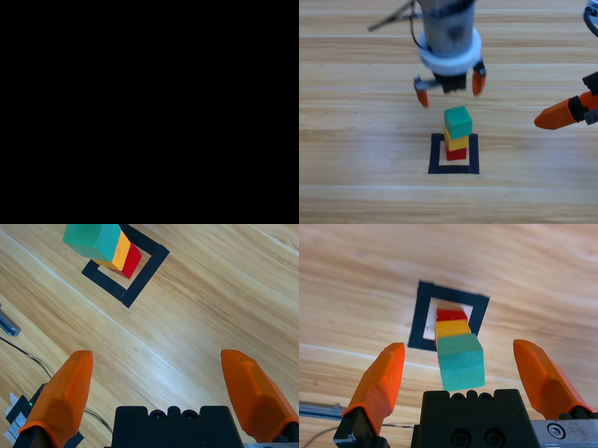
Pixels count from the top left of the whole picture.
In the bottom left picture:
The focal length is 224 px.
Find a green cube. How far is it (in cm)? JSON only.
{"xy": [91, 231], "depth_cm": 22.0}
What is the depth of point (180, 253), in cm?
31.9
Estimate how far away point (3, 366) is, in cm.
39.2
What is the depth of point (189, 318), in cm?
31.4
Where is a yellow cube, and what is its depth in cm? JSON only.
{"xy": [121, 250], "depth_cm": 27.1}
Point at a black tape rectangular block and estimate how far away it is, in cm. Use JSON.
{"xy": [146, 267], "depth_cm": 33.1}
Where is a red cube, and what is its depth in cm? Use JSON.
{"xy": [132, 260], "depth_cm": 30.9}
